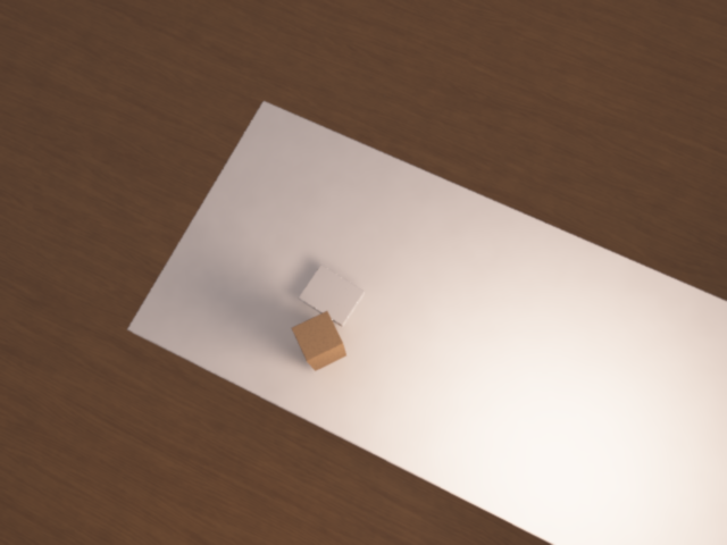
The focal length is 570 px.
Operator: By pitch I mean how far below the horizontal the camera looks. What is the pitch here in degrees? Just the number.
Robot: 75
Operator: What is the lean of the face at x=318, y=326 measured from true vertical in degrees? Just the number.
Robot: 90
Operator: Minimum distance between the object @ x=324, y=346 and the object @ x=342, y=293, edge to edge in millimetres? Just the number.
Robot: 8
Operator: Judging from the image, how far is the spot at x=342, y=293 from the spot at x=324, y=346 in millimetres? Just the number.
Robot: 168
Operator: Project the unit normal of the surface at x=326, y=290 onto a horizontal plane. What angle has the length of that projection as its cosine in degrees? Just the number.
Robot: 90
